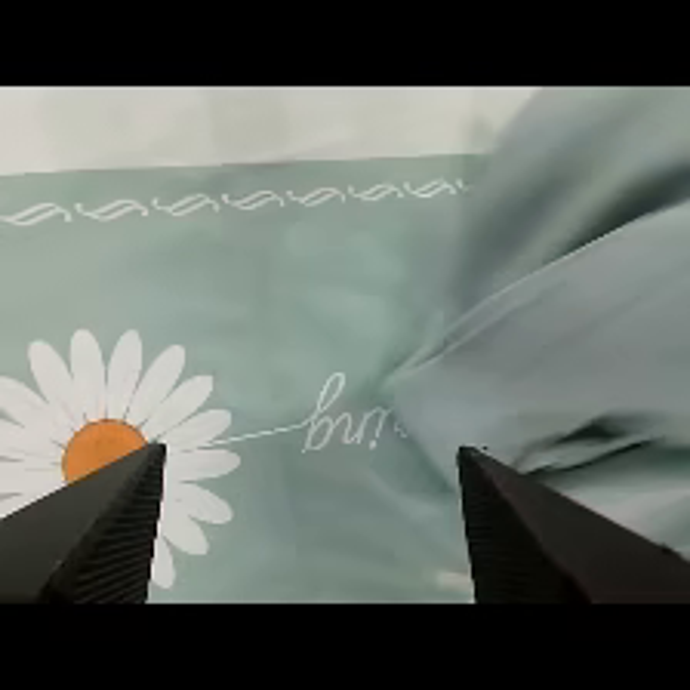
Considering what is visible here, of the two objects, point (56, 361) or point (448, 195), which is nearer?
point (56, 361)

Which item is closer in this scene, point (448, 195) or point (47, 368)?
point (47, 368)

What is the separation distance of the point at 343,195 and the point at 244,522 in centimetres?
17.5

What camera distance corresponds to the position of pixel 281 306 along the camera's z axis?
0.370m

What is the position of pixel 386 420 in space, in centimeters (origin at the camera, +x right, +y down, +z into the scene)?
(3.4, 3.3, 38.8)

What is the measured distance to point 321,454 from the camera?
0.371m

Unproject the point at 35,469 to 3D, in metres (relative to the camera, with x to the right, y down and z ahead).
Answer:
(-0.122, 0.048, 0.315)

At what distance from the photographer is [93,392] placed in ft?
1.078

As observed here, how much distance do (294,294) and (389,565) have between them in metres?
0.147

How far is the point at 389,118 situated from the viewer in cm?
40.8

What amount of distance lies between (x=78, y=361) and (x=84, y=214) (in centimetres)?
6.7

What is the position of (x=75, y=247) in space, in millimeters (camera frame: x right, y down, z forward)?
(-110, -49, 332)

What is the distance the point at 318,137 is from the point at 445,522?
215mm

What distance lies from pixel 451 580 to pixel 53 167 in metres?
0.285

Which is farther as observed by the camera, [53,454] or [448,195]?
[448,195]

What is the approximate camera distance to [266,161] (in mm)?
375

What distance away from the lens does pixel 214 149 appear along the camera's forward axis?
1.193 feet

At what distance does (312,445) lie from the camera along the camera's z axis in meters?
0.369

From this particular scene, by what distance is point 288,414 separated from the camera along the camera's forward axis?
0.366 meters

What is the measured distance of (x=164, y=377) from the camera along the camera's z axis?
342 mm

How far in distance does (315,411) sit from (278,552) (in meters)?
0.071
